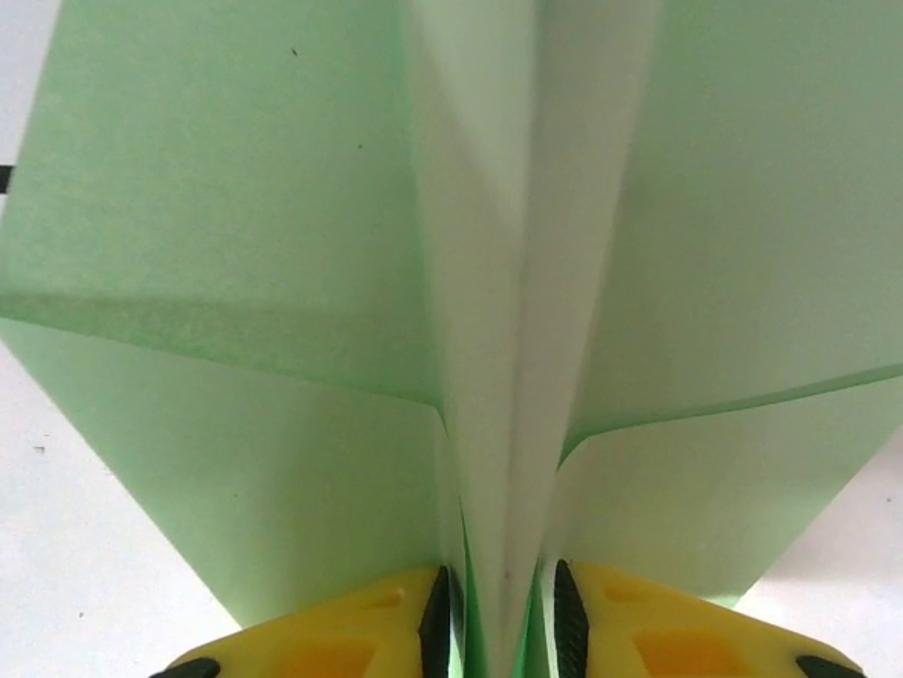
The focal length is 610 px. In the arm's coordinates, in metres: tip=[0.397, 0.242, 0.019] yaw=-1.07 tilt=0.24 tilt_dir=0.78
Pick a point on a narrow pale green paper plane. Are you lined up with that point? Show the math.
Narrow pale green paper plane: at (553, 276)
Where the gripper would land: (503, 586)
Gap right in the image: about 0.009 m
Gap up in the image: about 0.049 m
Image right, in the arm's axes = (cos(yaw), sin(yaw)) = (cos(-1.07), sin(-1.07)) = (0.480, -0.877)
Image up, in the arm's axes = (-sin(yaw), cos(yaw)) = (0.877, 0.480)
Move = gap right * image right + gap up * image up = 0.009 * (0.480, -0.877) + 0.049 * (0.877, 0.480) = (0.047, 0.016) m
Goal = tip + move = (0.397, 0.242) + (0.047, 0.016) = (0.444, 0.258) m
Length of the move = sqrt(0.047^2 + 0.016^2) = 0.050 m
Lined up (within 0.02 m)? 0.050 >= 0.02, so no
